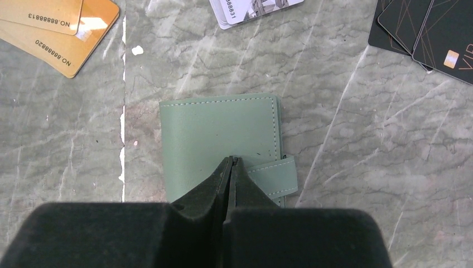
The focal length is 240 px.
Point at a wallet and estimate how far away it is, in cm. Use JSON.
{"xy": [216, 128], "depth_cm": 15.2}
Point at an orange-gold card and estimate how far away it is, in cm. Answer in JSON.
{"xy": [53, 15], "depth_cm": 14.6}
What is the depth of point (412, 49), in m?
0.17
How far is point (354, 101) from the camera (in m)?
0.17
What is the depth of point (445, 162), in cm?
17.5
